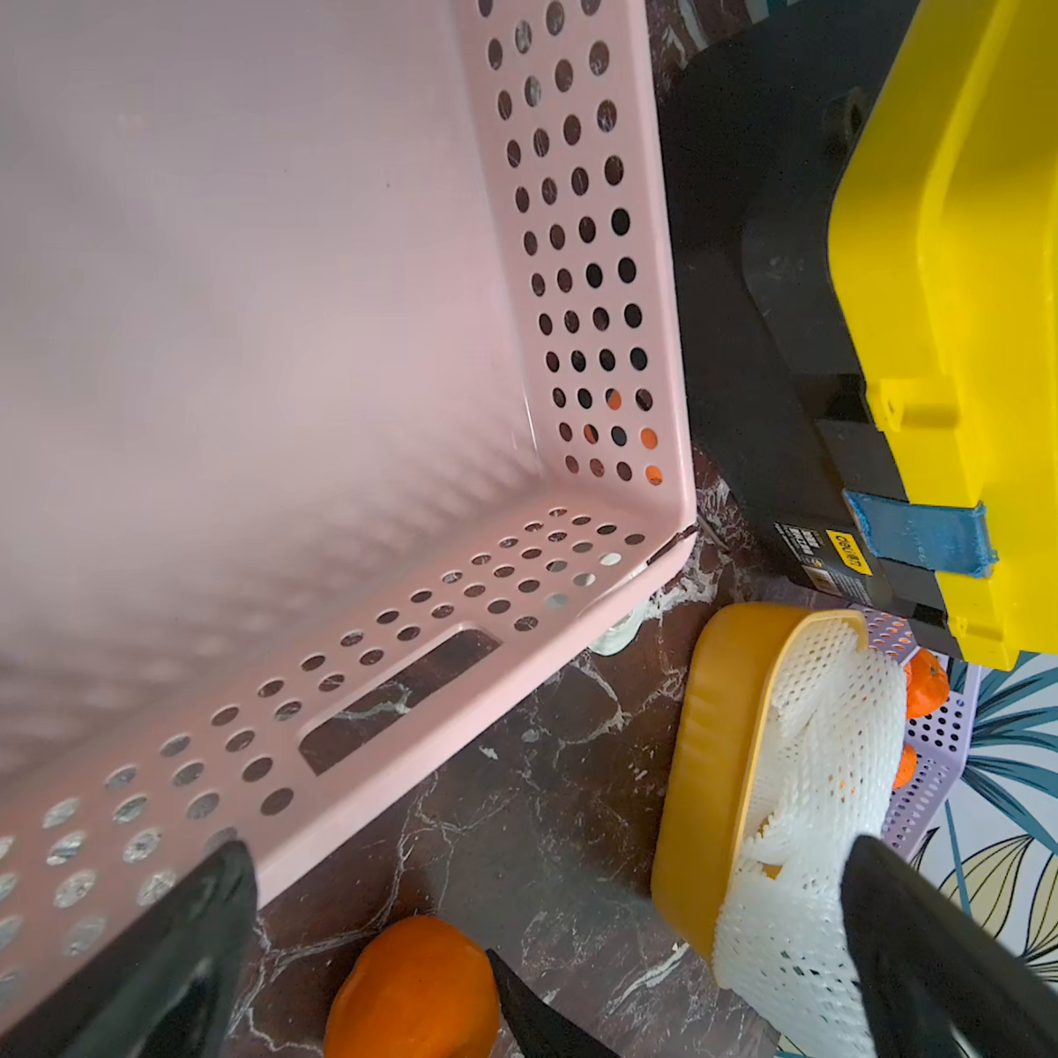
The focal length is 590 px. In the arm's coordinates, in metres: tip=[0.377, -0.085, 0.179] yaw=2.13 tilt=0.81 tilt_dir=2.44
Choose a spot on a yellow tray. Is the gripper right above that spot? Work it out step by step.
Yellow tray: pixel (746, 641)
Where the gripper would land: (229, 605)
Offset right in the picture ≈ 0.282 m
Offset up in the picture ≈ -0.088 m
Picture right, in the arm's axes = (cos(yaw), sin(yaw)) = (cos(2.13), sin(2.13)) = (-0.531, 0.848)
Picture up, in the arm's axes = (-sin(yaw), cos(yaw)) = (-0.848, -0.531)
Move = offset right × picture right + offset up × picture up = 0.282 × (-0.531, 0.848) + (-0.088) × (-0.848, -0.531) = (-0.075, 0.286) m
New position = tip + move = (0.377, -0.085) + (-0.075, 0.286) = (0.302, 0.201) m
Distance to move = √((-0.075)² + 0.286²) = 0.296 m
Lined up (within 0.02 m)? 0.296 ≥ 0.02, so no
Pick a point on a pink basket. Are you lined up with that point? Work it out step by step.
Pink basket: pixel (193, 391)
Where the gripper would land: (229, 605)
Offset right in the picture ≈ -0.002 m
Offset up in the picture ≈ 0.066 m
Picture right, in the arm's axes = (cos(yaw), sin(yaw)) = (cos(2.13), sin(2.13)) = (-0.531, 0.848)
Picture up, in the arm's axes = (-sin(yaw), cos(yaw)) = (-0.848, -0.531)
Move = offset right × picture right + offset up × picture up = -0.002 × (-0.531, 0.848) + 0.066 × (-0.848, -0.531) = (-0.055, -0.037) m
New position = tip + move = (0.377, -0.085) + (-0.055, -0.037) = (0.322, -0.122) m
Distance to move = √((-0.055)² + (-0.037)²) = 0.066 m
Lined up (within 0.02 m)? 0.066 ≥ 0.02, so no
